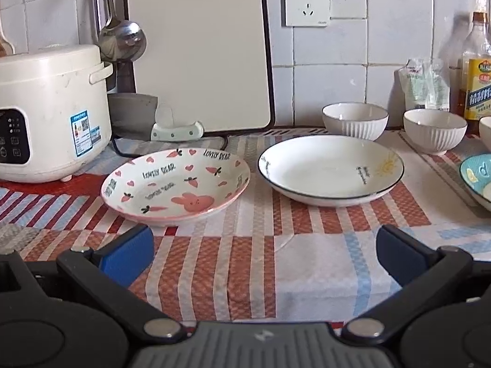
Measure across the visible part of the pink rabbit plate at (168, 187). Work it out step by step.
Real span ≈ 19.6 cm
Opposite edges: (104, 202), (249, 169)
Apparent span = √((249 - 104)² + (202 - 169)²) = 149 px
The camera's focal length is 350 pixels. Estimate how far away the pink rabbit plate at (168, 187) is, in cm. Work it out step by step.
Depth = focal length · real span / apparent span = 350 · 19.6 / 149 = 46.0 cm
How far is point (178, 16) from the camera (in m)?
0.616
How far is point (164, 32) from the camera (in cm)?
62.4
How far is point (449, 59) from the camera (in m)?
0.664
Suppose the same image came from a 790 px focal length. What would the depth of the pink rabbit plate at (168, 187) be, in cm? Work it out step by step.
Depth = focal length · real span / apparent span = 790 · 19.6 / 149 = 103.9 cm
